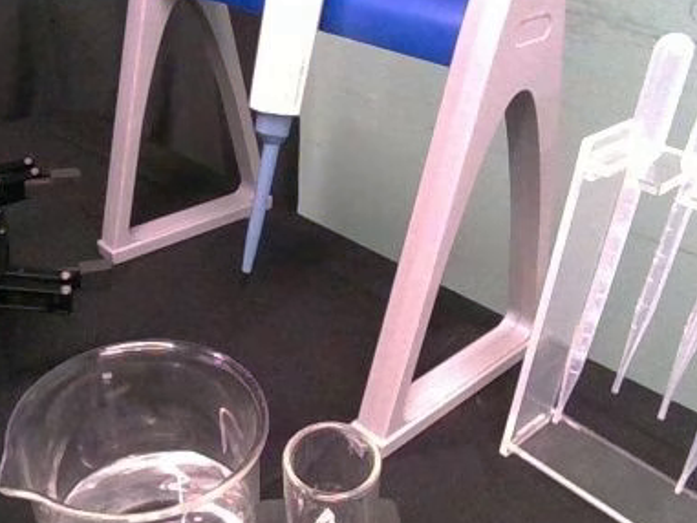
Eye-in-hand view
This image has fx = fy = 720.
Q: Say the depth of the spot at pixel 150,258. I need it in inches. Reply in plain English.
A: Relative to the camera, the spot at pixel 150,258 sits at a depth of 22.7 in.
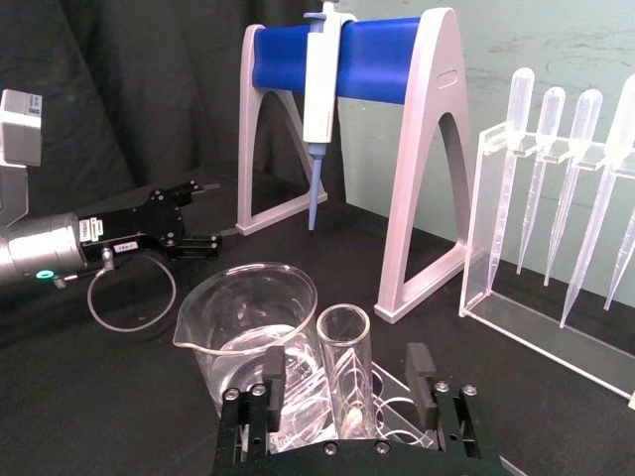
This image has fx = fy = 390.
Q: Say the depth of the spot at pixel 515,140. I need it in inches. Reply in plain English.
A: Relative to the camera, the spot at pixel 515,140 sits at a depth of 11.8 in.
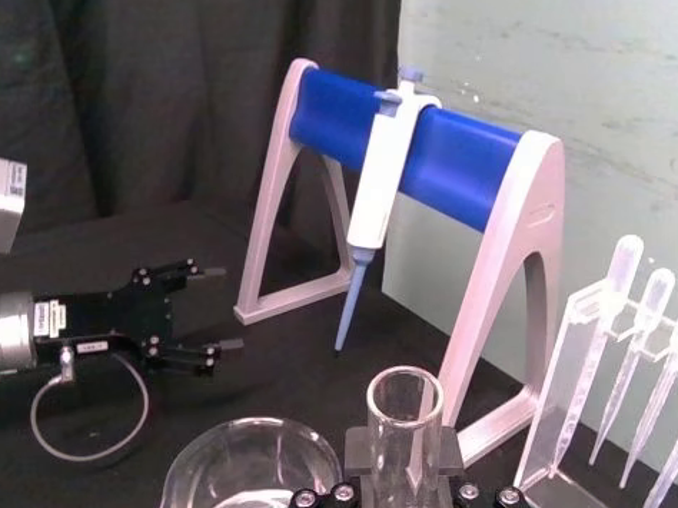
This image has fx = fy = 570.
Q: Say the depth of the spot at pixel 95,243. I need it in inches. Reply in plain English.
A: Relative to the camera, the spot at pixel 95,243 sits at a depth of 30.8 in.
